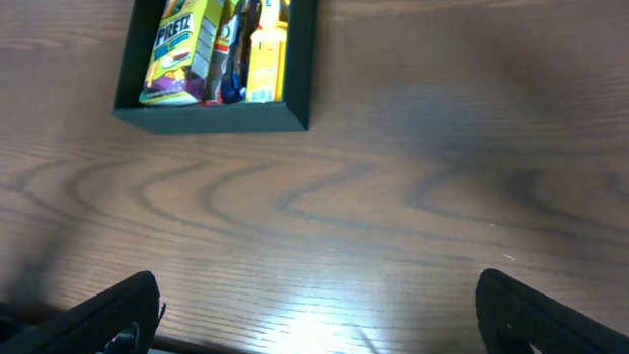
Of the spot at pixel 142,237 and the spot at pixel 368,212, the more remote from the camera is the spot at pixel 142,237.
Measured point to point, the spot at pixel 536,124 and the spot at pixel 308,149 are 23 cm apart.
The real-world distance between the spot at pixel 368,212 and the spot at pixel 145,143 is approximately 30 cm.
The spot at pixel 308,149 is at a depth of 37 cm.
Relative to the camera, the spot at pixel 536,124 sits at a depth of 32 cm.
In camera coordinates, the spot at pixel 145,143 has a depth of 42 cm.
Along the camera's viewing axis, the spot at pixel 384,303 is 32 cm out.
